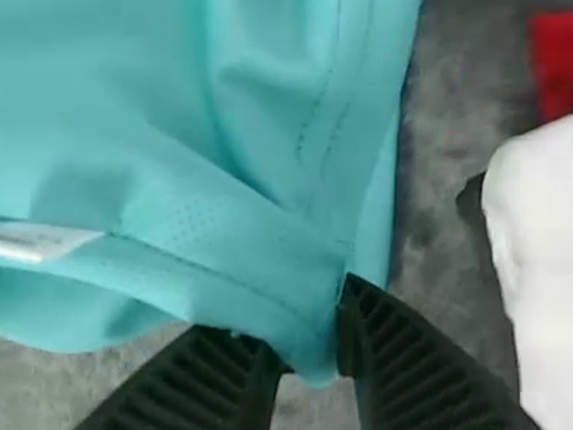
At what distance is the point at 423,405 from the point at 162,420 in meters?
0.036

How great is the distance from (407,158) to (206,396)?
4.72 inches

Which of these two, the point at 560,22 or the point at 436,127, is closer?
the point at 560,22

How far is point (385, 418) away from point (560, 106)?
0.362ft

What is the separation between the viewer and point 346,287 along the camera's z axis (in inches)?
5.18

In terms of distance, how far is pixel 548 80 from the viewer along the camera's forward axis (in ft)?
0.558

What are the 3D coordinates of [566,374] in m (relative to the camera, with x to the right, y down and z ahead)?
(0.064, 0.037, 0.148)

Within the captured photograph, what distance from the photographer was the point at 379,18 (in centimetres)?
15.4

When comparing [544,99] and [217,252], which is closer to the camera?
[217,252]

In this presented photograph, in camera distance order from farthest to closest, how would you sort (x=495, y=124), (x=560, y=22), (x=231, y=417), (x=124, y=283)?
(x=495, y=124) → (x=560, y=22) → (x=124, y=283) → (x=231, y=417)

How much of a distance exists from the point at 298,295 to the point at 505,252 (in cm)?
5.3

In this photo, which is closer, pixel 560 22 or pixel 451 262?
pixel 560 22

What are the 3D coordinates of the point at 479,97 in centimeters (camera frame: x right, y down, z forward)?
(5.7, -3.5, 19.1)

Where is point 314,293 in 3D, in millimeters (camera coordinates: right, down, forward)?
(5, 15, 127)

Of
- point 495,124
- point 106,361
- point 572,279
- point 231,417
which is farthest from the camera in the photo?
point 106,361

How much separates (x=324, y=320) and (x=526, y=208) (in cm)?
5.0

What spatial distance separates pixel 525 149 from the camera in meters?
0.137

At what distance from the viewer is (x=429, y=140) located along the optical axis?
19.8 cm

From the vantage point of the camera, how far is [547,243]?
0.139m

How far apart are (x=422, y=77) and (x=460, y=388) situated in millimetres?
115

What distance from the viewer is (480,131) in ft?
0.638

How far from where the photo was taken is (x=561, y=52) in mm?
166

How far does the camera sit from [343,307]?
12.6 cm
